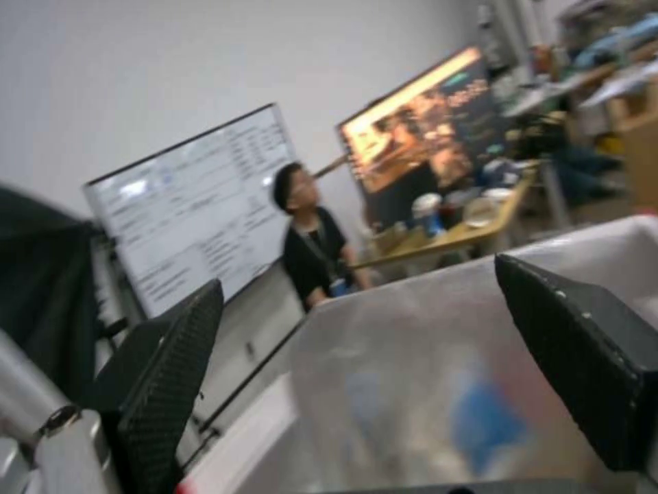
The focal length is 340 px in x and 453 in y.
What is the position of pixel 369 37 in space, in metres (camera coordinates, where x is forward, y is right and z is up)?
(3.770, 0.474, 1.832)

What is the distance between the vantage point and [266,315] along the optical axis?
2.761 m

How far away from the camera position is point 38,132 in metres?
1.937

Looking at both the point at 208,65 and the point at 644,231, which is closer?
the point at 644,231

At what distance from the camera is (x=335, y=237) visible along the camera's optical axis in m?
2.042

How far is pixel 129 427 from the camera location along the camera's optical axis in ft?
0.233

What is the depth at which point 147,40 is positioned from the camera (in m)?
2.354

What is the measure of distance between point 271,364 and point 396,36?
10.773 feet

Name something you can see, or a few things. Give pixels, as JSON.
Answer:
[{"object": "clear liner", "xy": [412, 344]}]

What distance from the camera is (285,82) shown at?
9.930ft

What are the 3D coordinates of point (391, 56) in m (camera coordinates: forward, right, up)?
(3.969, 0.771, 1.754)

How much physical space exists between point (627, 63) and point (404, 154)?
124.6 centimetres

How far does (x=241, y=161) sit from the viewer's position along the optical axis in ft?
8.330

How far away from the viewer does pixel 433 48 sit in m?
4.530

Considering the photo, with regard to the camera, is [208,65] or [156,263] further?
[208,65]

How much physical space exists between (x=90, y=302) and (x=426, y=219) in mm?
1137

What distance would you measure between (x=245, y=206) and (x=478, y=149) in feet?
5.605

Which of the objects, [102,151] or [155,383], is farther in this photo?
[102,151]
